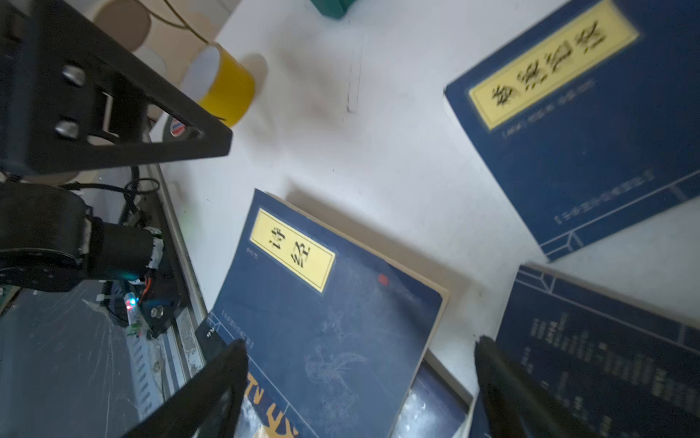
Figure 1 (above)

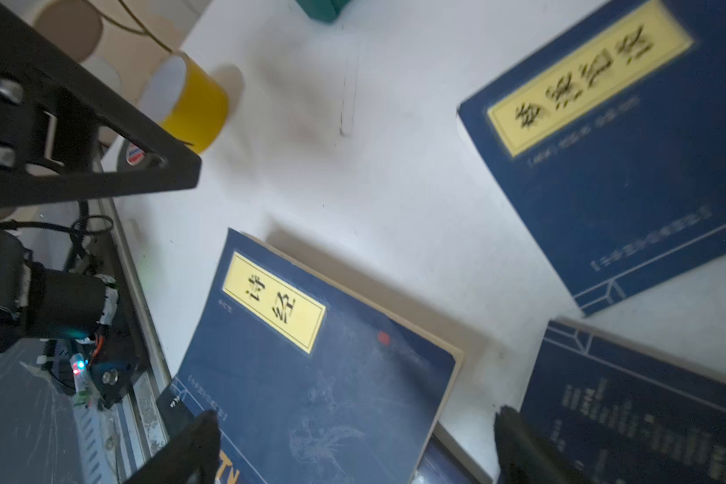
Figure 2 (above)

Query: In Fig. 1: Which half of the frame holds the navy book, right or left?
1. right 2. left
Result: 1.
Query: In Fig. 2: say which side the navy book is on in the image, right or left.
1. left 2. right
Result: 2.
